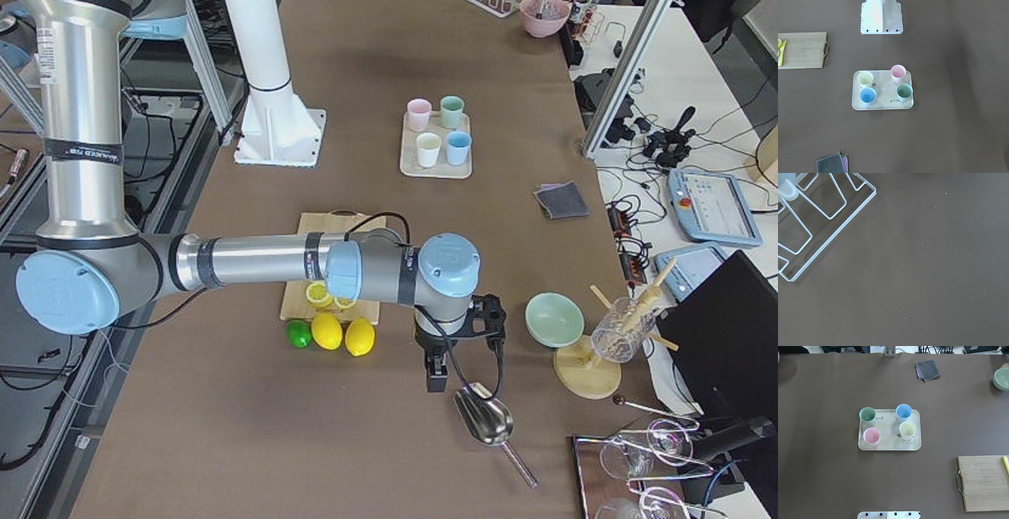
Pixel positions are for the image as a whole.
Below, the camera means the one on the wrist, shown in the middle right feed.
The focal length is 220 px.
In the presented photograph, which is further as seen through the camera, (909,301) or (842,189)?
(842,189)

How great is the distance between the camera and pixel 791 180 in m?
0.314

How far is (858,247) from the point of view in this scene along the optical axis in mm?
395

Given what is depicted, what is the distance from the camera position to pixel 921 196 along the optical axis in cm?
41.6

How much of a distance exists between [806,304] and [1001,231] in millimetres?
372

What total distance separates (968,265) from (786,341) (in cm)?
34.2

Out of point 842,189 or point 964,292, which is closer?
point 964,292

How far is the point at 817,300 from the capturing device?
1.237 ft

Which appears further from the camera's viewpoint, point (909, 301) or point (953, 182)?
point (953, 182)

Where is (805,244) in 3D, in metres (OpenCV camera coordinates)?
(-0.160, -0.027, 0.392)

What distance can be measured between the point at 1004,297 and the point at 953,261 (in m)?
0.106

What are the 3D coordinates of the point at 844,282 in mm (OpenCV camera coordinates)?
(-86, 41, 384)

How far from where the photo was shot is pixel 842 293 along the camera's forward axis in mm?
381

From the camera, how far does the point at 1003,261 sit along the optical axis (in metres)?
0.398

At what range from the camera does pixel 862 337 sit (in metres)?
0.369

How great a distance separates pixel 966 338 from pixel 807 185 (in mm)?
400

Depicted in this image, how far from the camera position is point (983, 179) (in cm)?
42.5
